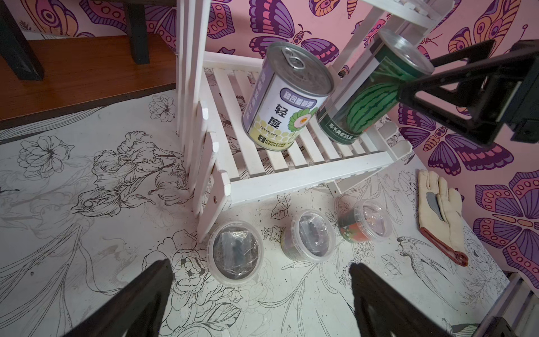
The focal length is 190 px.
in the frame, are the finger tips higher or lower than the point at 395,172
lower
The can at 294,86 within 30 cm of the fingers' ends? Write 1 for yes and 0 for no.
1
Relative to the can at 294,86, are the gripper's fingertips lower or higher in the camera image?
lower
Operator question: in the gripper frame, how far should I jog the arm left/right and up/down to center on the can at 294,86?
right 2.9 cm, then up 7.1 cm
